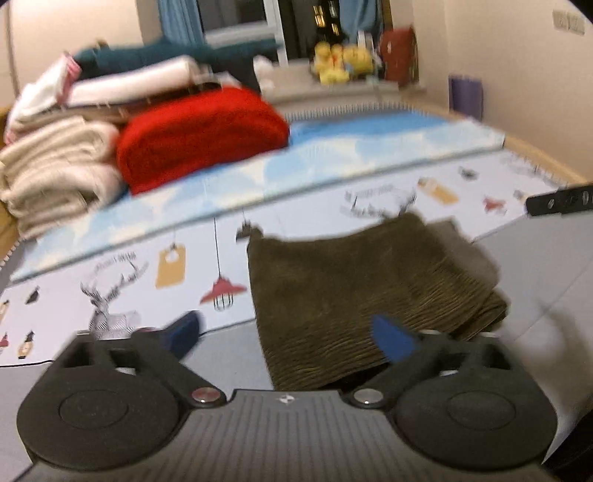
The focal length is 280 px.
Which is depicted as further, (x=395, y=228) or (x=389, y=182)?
(x=389, y=182)

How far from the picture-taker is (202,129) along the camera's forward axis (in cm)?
75.1

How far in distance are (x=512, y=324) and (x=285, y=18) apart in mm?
2372

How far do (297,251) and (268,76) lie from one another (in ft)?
4.036

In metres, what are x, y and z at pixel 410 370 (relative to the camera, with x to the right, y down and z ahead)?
(0.035, 0.035, 0.067)

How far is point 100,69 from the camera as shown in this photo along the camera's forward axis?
0.690 m

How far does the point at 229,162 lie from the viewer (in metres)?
0.859

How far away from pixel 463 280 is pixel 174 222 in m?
0.607

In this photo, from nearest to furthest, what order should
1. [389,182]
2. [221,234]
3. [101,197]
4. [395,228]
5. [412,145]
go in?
[395,228]
[221,234]
[389,182]
[101,197]
[412,145]

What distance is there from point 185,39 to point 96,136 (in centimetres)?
117.7

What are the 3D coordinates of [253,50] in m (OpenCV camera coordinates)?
(-0.127, -0.698, 0.795)

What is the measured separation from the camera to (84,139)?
27.21 inches

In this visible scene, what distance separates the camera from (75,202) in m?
0.723

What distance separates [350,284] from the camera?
0.349 m

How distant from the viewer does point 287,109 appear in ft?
4.197

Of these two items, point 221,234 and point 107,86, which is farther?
point 107,86

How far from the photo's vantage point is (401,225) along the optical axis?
390 mm

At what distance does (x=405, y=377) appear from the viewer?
0.064 meters

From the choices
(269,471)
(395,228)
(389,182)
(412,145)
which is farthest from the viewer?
(412,145)

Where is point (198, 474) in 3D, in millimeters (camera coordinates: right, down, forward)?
(-16, 41, 35)

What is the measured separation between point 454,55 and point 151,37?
177.0 centimetres

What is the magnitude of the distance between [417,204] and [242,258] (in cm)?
38.7

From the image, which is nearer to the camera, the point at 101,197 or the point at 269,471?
the point at 269,471
